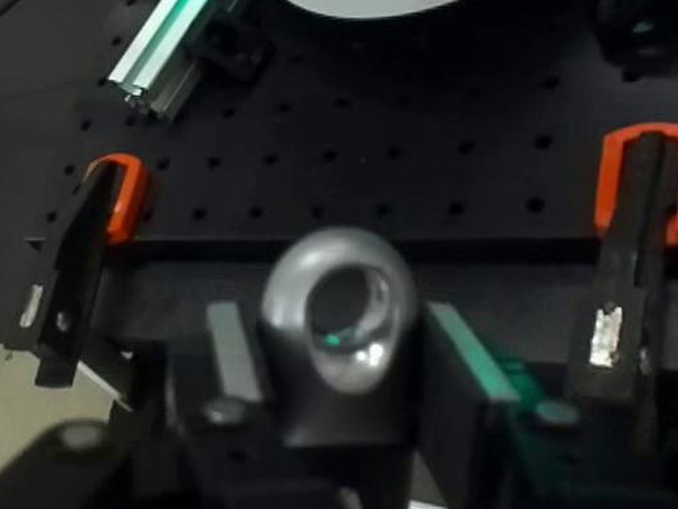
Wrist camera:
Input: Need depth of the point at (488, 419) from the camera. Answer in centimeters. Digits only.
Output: 14.2
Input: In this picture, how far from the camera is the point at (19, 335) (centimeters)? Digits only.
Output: 33.9
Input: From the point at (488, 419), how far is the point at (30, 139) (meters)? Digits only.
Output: 0.373
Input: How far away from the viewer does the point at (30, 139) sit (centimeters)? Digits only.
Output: 46.2
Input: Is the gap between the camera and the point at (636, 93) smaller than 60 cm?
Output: yes
